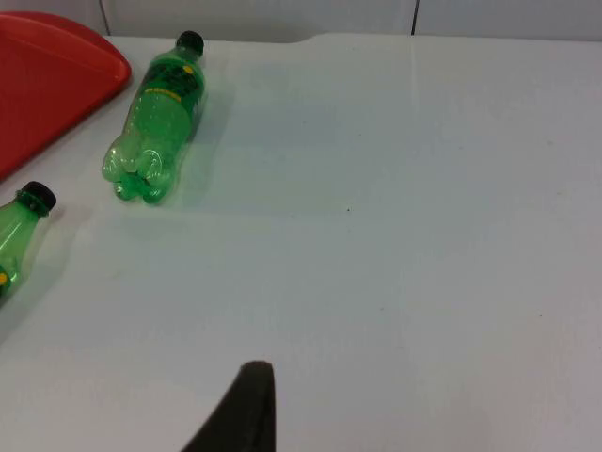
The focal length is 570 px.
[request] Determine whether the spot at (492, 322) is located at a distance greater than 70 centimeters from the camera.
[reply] No
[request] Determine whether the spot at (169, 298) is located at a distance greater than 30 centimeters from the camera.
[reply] Yes
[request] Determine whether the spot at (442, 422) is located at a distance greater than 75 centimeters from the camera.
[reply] No
